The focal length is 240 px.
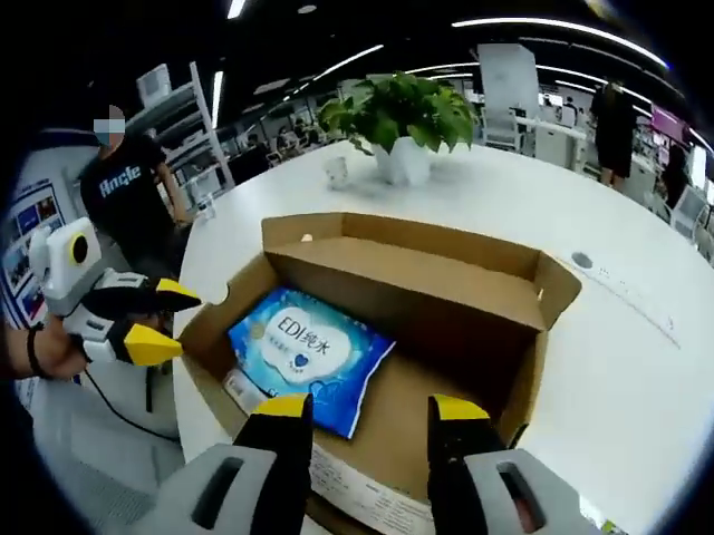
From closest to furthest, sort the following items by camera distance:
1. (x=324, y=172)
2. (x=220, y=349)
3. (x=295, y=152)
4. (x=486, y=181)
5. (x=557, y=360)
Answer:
1. (x=557, y=360)
2. (x=220, y=349)
3. (x=486, y=181)
4. (x=324, y=172)
5. (x=295, y=152)

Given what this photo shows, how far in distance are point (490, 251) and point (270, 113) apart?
20.962 feet

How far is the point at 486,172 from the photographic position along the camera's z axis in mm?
556

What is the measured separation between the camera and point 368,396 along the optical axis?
0.201 metres

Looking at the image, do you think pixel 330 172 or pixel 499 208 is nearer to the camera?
pixel 499 208

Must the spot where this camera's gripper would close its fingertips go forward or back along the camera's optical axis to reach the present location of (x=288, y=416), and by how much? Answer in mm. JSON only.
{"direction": "back", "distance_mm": 47}

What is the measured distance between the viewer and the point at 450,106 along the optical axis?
1.227 ft

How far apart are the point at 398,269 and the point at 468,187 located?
401 mm

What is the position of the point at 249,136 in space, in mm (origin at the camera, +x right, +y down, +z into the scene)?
(-2890, -3671, 4408)

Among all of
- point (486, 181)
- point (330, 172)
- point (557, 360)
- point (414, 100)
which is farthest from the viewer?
point (330, 172)

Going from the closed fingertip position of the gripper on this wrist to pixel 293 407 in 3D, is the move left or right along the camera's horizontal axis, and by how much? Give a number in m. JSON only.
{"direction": "left", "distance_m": 0.042}

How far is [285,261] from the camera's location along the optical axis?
0.251 m

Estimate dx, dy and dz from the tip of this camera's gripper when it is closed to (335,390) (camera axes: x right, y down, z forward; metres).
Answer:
(-0.039, 0.035, 0.061)

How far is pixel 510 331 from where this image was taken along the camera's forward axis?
0.133m

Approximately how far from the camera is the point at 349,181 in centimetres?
67.1

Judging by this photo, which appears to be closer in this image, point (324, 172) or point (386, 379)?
point (386, 379)

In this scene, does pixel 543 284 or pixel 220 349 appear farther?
pixel 220 349

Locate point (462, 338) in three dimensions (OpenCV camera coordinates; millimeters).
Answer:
(72, 40, 167)

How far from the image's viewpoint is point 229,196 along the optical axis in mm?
1070

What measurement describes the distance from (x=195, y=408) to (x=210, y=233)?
661 mm

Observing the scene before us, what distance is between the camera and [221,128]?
3.949m

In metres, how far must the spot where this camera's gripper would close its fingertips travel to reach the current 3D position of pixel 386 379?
0.090

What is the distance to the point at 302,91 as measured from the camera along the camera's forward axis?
4.284m

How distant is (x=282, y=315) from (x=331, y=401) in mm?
124

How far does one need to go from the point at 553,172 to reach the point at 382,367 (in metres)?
0.806

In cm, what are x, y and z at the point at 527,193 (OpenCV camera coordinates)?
(37.5, -21.8, 43.1)

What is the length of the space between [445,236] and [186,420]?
1.386ft
